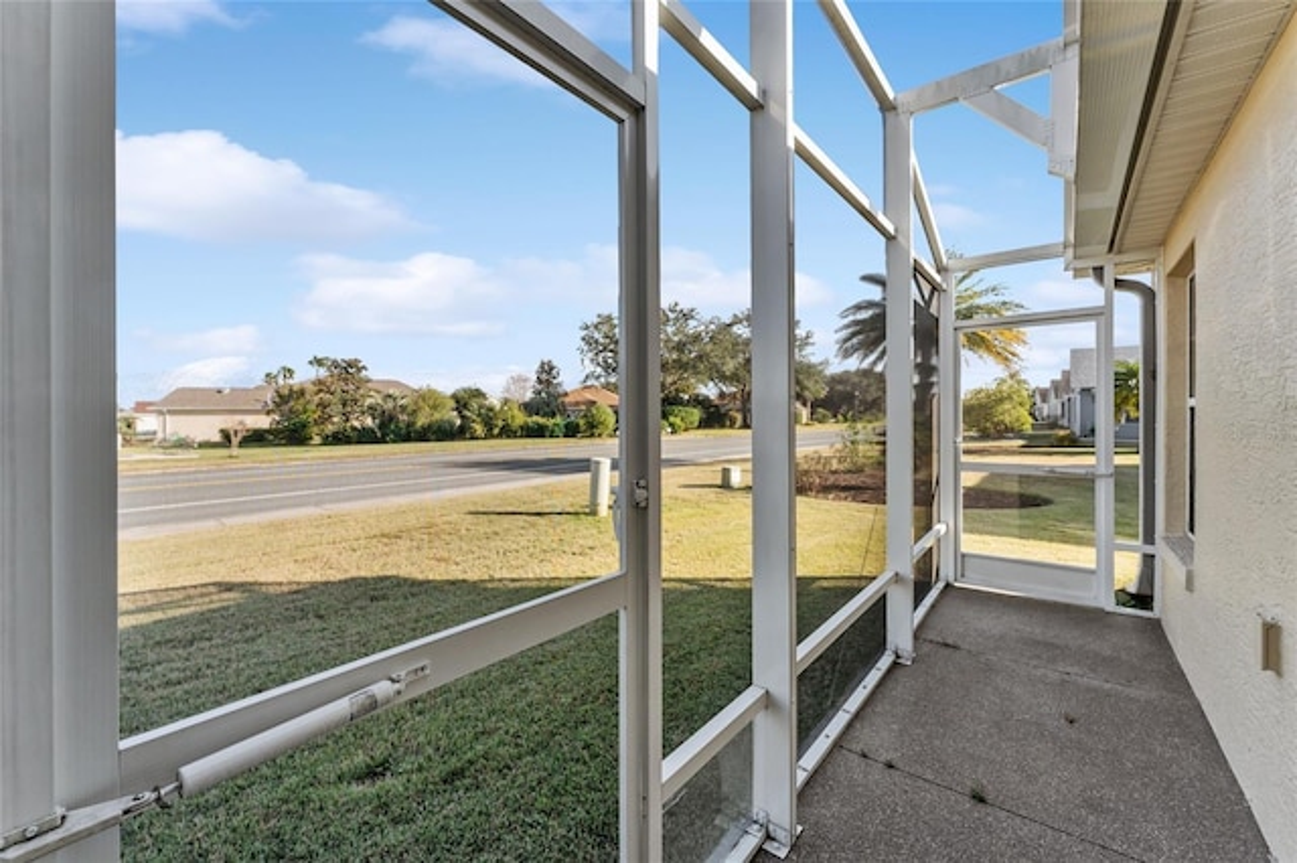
Prompt: Actual length of the vertical aluminum post at x=900, y=379, please.
Response: 2.36 metres

Prompt: Which one is farther, camera-wise: the horizontal frame beam at x=359, y=675 or the vertical aluminum post at x=900, y=379?
Response: The vertical aluminum post

